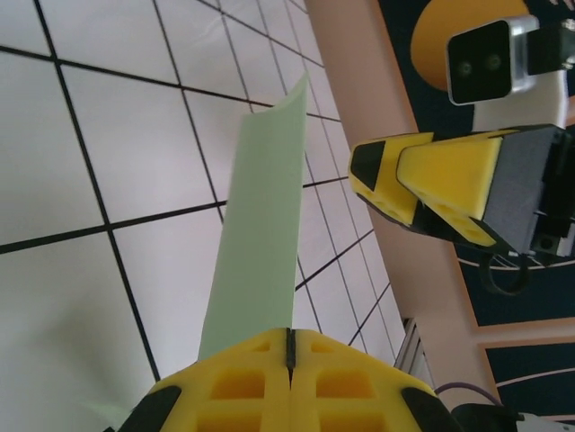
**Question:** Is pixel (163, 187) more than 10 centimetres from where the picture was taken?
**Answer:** yes

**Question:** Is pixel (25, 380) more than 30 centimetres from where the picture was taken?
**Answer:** no

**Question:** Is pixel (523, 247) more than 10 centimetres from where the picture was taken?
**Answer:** yes

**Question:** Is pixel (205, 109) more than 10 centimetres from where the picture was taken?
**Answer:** yes

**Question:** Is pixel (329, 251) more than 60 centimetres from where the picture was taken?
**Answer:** no

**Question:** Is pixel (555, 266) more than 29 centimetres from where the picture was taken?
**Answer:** yes

